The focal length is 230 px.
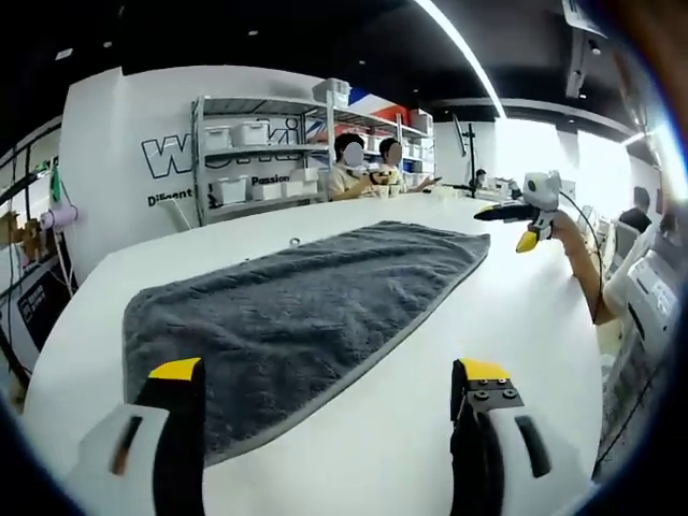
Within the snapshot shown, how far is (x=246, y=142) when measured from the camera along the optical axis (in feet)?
6.34

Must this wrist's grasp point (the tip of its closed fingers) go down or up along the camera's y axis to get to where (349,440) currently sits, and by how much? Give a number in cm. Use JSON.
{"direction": "down", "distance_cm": 6.5}

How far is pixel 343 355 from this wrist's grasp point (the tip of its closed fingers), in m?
0.07

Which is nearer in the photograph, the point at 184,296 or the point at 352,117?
the point at 184,296

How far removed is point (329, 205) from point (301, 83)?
309.0cm

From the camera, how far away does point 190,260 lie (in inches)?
17.97

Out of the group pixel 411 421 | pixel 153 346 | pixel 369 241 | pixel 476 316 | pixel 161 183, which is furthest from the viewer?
pixel 161 183

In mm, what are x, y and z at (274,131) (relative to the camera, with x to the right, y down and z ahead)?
(-946, -1895, 2882)

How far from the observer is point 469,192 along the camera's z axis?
6.312 feet

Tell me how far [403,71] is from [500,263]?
14.744ft

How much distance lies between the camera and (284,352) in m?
0.19

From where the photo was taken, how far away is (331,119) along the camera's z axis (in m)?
2.61

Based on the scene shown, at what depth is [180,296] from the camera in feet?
0.90

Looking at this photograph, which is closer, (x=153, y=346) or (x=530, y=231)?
(x=153, y=346)

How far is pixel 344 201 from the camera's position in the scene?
130.1 cm

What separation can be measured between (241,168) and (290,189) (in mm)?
828

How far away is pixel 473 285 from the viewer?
0.29m

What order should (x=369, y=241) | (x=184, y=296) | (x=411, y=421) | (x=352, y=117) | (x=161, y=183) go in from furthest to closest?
(x=352, y=117) > (x=161, y=183) > (x=369, y=241) > (x=184, y=296) > (x=411, y=421)

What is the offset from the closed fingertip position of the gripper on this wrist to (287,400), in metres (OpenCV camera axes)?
(-0.034, 0.051, 0.015)

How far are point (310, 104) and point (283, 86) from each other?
783 millimetres

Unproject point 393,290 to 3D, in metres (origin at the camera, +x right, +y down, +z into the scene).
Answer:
(0.072, 0.040, 0.288)

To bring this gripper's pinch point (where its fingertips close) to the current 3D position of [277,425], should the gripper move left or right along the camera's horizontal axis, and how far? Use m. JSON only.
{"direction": "left", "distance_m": 0.038}

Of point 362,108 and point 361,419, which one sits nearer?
point 361,419

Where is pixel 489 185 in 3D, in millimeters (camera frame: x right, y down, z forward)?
(2532, -1248, 3043)

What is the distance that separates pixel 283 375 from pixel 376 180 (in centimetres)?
157.3

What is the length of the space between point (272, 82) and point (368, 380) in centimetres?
370.8

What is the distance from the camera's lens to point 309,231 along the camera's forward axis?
0.64m
